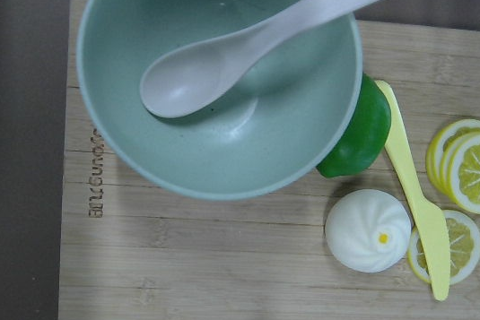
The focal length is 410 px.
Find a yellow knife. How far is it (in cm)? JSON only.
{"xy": [428, 214], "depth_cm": 31.2}
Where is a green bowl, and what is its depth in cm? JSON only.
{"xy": [264, 134], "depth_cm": 24.3}
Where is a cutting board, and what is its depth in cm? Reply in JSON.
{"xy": [156, 259], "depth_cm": 30.3}
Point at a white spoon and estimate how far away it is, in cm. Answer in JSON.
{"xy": [195, 73], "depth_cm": 23.4}
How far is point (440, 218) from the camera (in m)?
0.313
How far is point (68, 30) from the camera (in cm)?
30.3
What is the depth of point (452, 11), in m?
0.321
